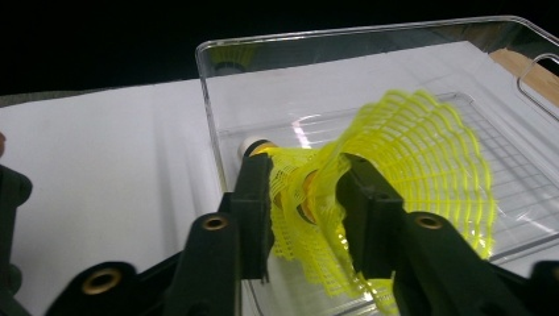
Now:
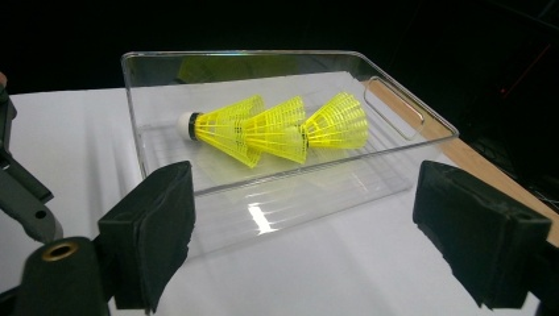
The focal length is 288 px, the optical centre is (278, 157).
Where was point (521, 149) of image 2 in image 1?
out of view
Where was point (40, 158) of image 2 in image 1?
[107, 179]
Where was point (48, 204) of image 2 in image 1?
[116, 245]
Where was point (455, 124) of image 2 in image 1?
out of view
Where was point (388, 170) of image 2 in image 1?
out of view
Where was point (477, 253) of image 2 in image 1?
on the gripper
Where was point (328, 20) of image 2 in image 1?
out of view
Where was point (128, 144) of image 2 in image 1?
[203, 157]
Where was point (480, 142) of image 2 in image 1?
out of view
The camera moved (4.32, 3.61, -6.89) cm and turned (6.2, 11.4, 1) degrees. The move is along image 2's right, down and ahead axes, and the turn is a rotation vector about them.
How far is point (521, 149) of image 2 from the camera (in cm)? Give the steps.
In image 1: out of view, so can't triangulate
Depth by eye: about 148.1 cm
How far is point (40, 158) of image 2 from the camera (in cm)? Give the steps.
In image 1: (107, 179)
Lens distortion: small
Corrected for the turn = (107, 179) rotated by (-6.2, -11.4, -1) degrees = (15, 221)
Parallax in y = 221 - 158 = 63 px
Pixels from centre = 221 - 157 = 64 px
Depth = (focal length * move down - pixels from centre * move ahead) / parallax = (288 * 3.61 - 64 * (-6.89)) / 63 = (1039.68 - (-440.96)) / 63 = 1480.64 / 63 = 23.5 cm
